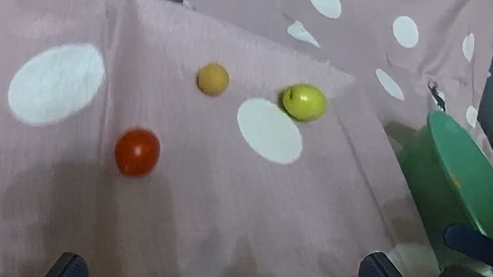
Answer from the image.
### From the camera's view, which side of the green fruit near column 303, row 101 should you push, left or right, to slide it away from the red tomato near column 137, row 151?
left

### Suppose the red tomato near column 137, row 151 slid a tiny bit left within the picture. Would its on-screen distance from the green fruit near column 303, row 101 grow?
yes

